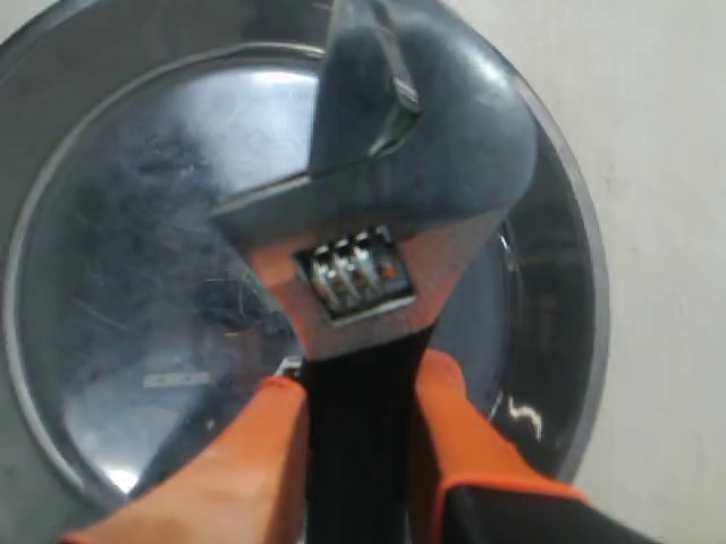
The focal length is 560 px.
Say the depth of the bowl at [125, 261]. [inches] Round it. 8 inches.
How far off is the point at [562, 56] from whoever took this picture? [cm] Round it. Its depth is about 26 centimeters.
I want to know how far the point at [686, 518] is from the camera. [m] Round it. The depth is 0.24 meters.
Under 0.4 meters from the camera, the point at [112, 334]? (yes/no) Yes.
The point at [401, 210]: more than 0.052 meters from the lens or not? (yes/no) Yes.
